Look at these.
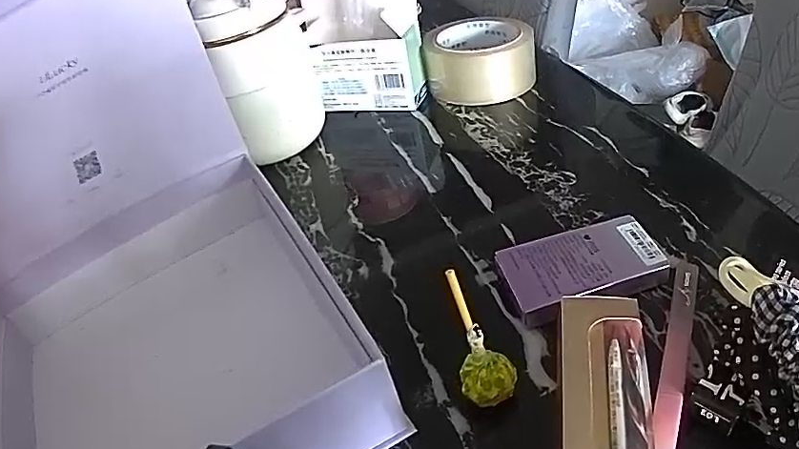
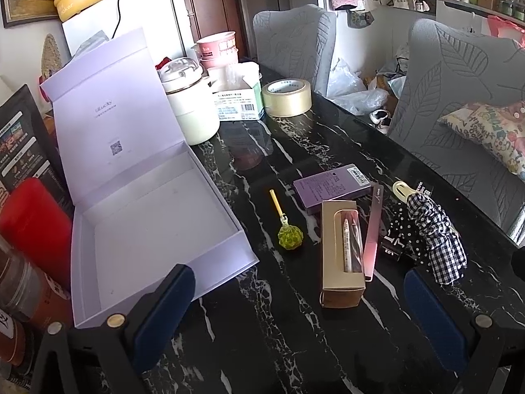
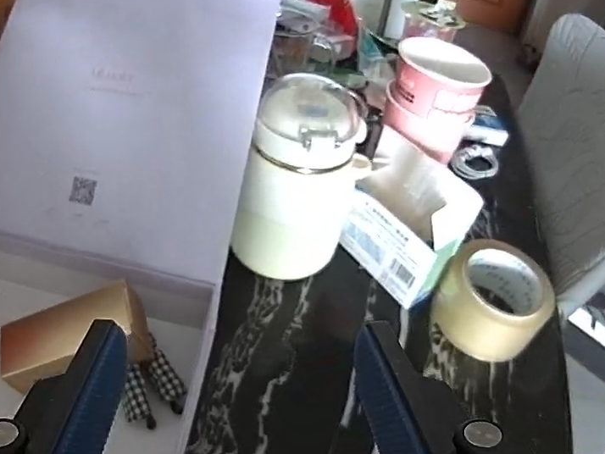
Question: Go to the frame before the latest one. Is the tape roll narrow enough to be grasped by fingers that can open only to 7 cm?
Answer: No.

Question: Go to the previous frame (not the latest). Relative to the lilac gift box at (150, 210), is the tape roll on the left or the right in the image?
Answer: Right.

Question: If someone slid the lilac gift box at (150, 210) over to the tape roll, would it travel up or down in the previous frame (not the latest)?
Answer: Up.

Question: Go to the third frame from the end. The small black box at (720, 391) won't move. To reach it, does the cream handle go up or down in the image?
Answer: Down.

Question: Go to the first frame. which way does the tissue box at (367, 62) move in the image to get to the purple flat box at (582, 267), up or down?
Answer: Down.

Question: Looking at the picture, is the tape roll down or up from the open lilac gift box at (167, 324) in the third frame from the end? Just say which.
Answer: Up.

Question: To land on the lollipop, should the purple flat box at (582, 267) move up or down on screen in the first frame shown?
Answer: Down.

